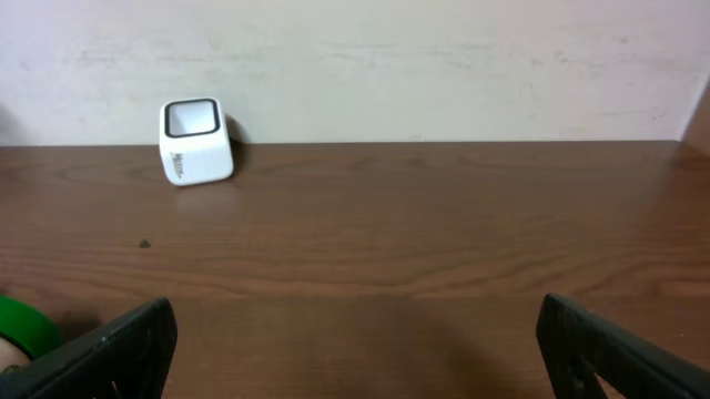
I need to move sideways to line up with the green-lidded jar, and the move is 0.211 m to the left.
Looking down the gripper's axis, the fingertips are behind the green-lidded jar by 0.101 m.
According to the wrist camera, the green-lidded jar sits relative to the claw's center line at 0.109 m down.
